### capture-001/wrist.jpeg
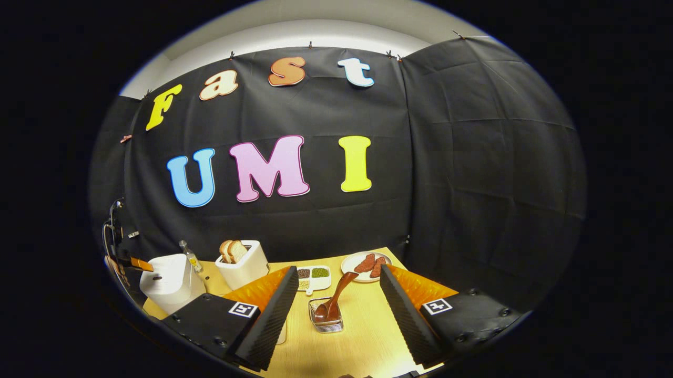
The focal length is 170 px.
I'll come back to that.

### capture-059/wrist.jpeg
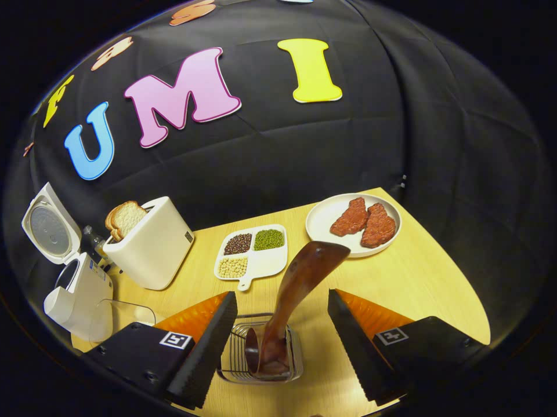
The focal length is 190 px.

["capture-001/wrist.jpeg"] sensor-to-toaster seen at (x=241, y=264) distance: 43.9 centimeters.
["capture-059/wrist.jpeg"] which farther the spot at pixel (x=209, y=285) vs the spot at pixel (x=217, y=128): The spot at pixel (x=217, y=128).
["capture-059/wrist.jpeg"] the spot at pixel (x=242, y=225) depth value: 49.8 centimeters.
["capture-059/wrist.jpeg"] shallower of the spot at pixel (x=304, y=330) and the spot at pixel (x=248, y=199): The spot at pixel (x=304, y=330).
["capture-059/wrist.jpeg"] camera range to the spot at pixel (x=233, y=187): 58.1 centimeters.
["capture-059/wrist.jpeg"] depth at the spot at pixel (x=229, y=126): 48.3 centimeters.
